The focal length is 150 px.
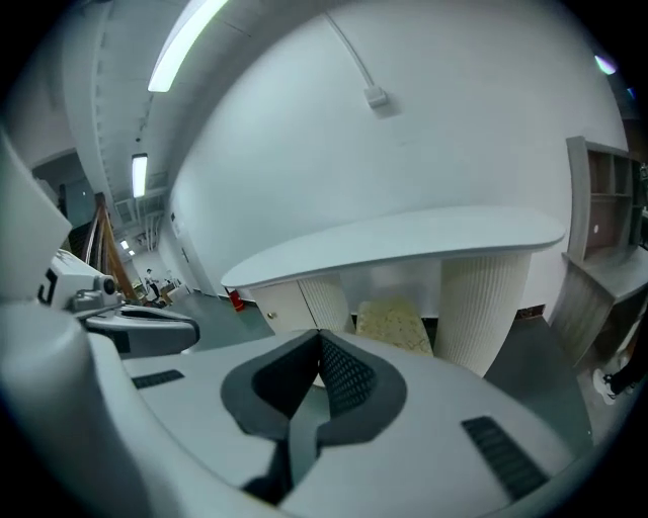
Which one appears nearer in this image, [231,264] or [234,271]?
[234,271]

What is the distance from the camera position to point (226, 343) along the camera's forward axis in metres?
1.366

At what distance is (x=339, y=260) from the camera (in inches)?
13.70

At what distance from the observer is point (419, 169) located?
571 mm

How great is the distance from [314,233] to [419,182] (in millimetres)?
618

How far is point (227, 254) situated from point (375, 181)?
1.696m

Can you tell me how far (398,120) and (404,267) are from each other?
74.0 cm

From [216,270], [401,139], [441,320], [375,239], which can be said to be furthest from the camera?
[216,270]

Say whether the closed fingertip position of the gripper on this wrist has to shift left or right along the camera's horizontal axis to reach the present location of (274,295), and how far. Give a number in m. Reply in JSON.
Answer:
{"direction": "left", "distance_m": 0.156}

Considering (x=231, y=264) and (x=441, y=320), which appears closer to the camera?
(x=441, y=320)

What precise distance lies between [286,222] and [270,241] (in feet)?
0.807

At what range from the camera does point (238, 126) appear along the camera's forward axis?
2.886 ft

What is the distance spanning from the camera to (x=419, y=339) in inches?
16.42

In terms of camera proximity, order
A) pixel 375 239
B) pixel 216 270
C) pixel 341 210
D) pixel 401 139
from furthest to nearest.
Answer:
pixel 216 270, pixel 341 210, pixel 401 139, pixel 375 239

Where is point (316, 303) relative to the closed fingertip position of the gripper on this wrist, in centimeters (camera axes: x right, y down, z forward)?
(-1.5, 12.0, 42.3)

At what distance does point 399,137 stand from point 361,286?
856mm

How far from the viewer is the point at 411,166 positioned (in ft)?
1.915

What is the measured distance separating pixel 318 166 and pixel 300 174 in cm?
13.0

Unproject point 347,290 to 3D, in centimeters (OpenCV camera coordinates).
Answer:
(17.3, 24.8, 101.8)

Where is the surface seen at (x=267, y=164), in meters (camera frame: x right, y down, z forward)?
(-0.371, -0.613, 0.909)

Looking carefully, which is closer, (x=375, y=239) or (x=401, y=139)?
(x=375, y=239)

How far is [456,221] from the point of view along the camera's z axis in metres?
0.342

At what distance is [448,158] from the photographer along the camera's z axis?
1.608 ft

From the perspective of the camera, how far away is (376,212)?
0.747 metres

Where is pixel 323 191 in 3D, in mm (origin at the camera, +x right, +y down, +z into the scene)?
(5, -360, 830)

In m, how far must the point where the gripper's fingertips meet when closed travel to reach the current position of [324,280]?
0.432

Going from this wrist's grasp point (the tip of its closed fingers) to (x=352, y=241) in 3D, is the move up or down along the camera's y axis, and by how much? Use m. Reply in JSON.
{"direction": "up", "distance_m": 0.095}
